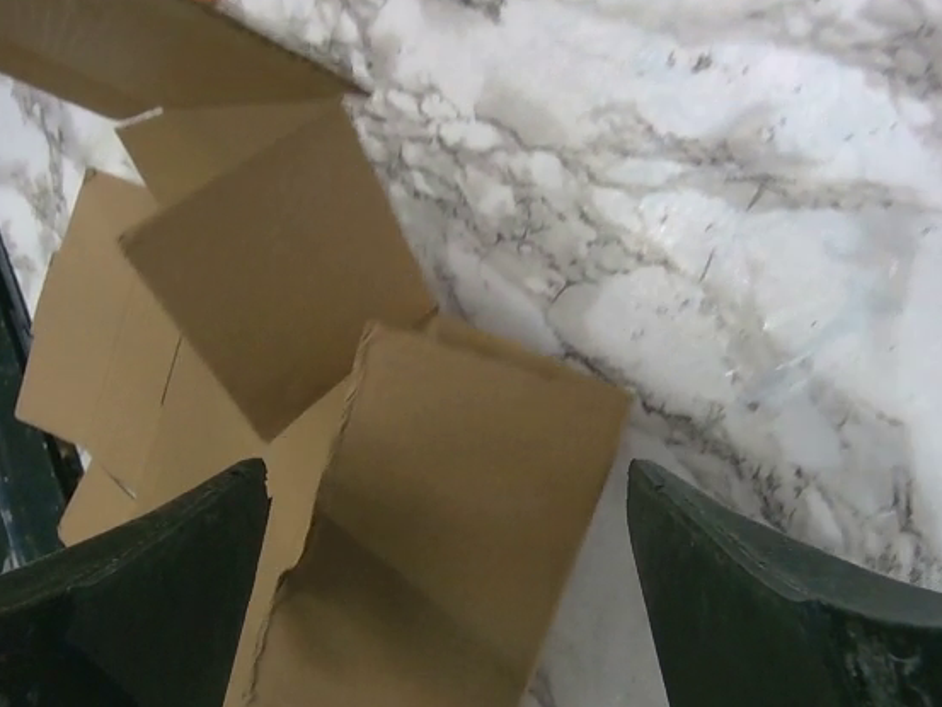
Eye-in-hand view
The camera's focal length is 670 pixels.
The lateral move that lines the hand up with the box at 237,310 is 48 mm left.
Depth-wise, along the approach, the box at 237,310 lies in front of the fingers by 31 mm.
